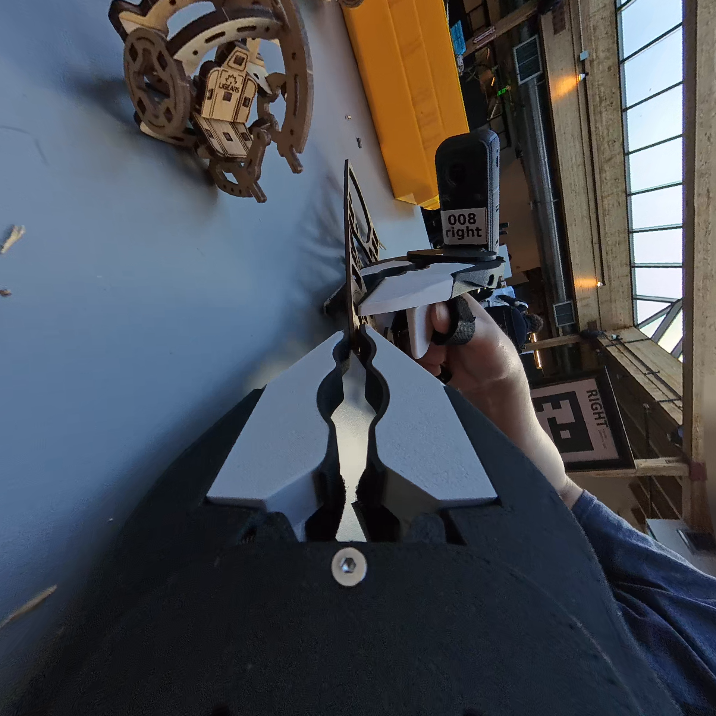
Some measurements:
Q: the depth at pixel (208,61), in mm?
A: 90 millimeters
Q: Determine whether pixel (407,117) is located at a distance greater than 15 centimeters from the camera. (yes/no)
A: Yes
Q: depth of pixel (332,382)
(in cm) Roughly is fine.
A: 10 centimeters
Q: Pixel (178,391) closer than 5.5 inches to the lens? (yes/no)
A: Yes
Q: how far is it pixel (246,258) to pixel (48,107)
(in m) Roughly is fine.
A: 0.06 meters
